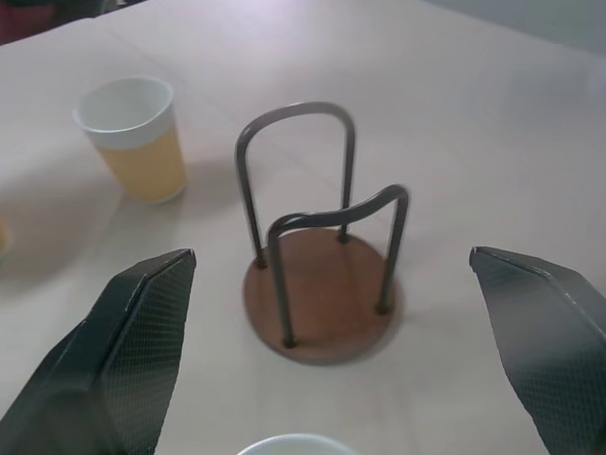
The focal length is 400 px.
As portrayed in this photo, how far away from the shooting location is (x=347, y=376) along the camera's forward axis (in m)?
0.24

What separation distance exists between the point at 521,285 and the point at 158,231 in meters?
0.30

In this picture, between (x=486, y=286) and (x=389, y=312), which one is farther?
(x=389, y=312)

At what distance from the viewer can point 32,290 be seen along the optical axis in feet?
0.97

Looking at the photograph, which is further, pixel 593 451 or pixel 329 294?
pixel 329 294

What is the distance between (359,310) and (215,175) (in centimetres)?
18.7

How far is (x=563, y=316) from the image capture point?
7.1 centimetres

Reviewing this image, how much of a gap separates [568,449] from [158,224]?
31.6cm

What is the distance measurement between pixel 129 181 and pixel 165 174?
0.03m

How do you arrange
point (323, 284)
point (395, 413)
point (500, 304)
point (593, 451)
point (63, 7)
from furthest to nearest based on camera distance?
point (63, 7)
point (323, 284)
point (395, 413)
point (500, 304)
point (593, 451)

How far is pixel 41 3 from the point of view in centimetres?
89.7

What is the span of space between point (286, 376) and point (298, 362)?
0.01m

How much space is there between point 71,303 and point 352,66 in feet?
1.25

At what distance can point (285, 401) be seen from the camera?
0.24m

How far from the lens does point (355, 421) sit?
0.23 metres

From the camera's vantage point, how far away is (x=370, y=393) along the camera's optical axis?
23.8cm

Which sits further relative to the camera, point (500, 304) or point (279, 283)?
point (279, 283)

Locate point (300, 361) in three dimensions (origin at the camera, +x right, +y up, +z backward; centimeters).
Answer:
(-0.1, -8.3, -25.2)

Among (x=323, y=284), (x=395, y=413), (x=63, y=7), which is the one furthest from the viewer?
(x=63, y=7)

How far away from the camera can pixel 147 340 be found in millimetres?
72

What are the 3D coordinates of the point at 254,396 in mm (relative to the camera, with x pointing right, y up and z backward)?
(-29, -101, -240)

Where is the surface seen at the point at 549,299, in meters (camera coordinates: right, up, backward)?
(0.045, -0.013, -0.075)

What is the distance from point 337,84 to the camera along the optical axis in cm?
45.2
